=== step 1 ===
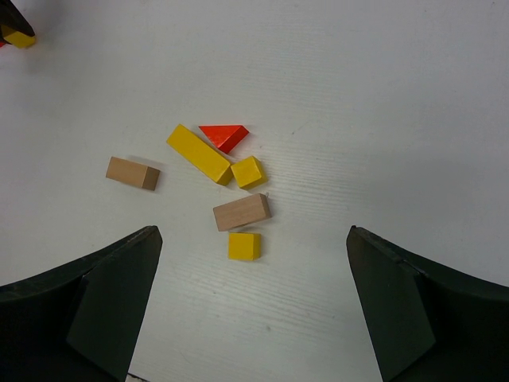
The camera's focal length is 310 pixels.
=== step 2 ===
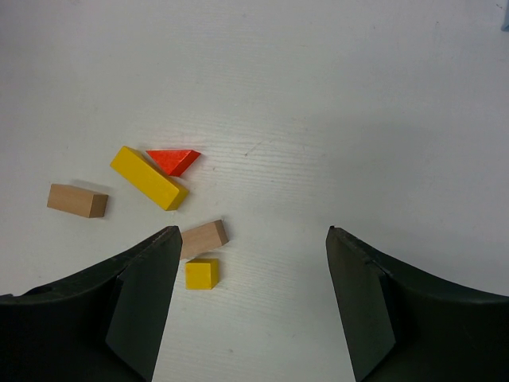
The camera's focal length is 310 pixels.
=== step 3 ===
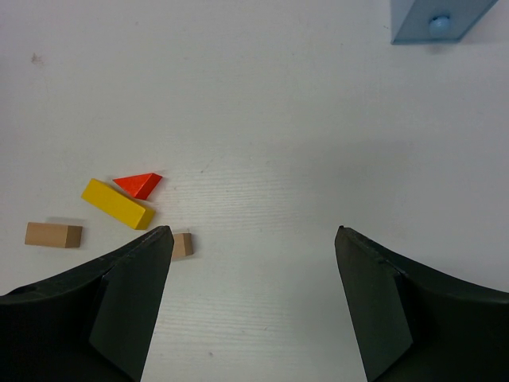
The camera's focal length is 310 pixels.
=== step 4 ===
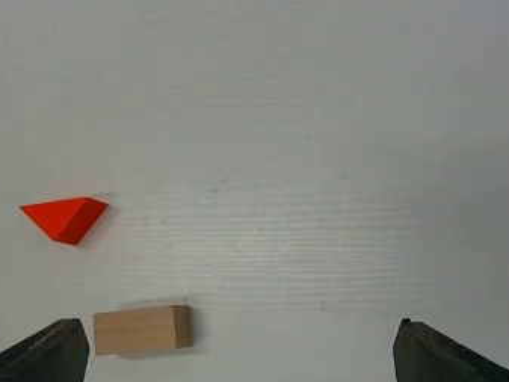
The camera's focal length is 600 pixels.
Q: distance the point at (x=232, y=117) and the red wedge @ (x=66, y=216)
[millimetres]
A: 114 millimeters
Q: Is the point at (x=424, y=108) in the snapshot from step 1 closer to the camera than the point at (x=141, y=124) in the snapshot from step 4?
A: yep
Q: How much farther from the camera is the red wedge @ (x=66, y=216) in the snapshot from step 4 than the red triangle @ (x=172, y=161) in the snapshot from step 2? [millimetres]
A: 50 millimeters
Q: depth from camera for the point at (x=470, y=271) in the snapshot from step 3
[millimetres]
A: 306 millimeters
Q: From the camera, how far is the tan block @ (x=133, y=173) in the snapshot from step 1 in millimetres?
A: 337 millimeters
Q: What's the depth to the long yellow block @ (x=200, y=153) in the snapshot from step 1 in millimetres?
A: 317 millimeters
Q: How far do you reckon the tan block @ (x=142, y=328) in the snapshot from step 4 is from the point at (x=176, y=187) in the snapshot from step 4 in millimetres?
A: 87 millimeters
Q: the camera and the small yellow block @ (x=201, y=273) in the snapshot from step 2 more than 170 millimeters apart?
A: yep
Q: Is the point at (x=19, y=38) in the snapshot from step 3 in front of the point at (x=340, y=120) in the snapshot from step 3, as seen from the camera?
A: nope
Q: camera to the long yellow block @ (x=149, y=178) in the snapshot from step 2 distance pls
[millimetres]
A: 300 millimeters
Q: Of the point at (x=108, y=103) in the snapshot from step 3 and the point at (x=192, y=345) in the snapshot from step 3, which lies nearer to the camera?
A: the point at (x=192, y=345) in the snapshot from step 3
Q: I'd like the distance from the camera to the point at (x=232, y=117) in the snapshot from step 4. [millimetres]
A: 360 millimeters
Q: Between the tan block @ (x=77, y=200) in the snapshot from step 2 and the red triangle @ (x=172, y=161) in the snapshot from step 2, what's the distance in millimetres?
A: 109 millimeters
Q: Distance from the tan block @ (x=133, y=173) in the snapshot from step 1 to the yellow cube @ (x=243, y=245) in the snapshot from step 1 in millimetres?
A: 146 millimeters
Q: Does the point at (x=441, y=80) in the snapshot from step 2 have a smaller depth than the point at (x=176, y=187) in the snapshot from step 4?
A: yep
